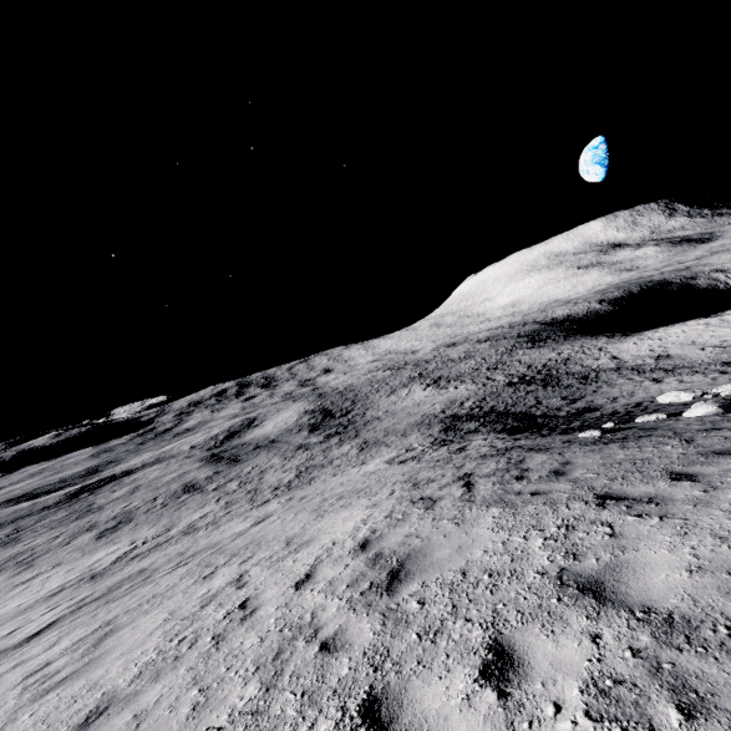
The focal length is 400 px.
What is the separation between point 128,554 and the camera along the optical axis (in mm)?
21603

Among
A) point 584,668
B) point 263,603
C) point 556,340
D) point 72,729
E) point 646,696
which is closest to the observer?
point 646,696

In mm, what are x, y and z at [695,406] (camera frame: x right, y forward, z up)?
(8647, 10356, -1108)

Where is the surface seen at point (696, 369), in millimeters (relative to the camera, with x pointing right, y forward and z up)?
(24727, 29531, -370)

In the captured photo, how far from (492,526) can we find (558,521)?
38.1 inches

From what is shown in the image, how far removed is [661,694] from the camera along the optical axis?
7.74 ft

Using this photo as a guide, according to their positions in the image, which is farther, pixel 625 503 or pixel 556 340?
pixel 556 340

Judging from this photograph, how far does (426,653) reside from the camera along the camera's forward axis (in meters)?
3.59

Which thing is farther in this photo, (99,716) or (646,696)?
(99,716)

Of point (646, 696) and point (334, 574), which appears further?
point (334, 574)

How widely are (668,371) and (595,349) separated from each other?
19.0 m

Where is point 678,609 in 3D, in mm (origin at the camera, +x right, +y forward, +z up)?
(2349, 2955, -1843)

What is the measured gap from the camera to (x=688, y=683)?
7.76ft

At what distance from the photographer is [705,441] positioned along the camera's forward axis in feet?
22.5

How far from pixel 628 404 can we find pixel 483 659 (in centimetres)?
2373

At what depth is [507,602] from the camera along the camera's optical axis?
3887mm

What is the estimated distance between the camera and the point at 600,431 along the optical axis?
10.9 m

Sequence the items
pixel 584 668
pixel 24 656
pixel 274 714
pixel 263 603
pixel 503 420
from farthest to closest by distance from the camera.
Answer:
pixel 503 420 > pixel 24 656 > pixel 263 603 > pixel 274 714 > pixel 584 668

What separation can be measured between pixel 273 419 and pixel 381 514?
6958 centimetres

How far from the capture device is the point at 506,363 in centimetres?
6052

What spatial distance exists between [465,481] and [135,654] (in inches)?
275

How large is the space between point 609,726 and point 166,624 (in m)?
7.53

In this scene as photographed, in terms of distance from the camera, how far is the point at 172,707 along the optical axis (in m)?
4.28
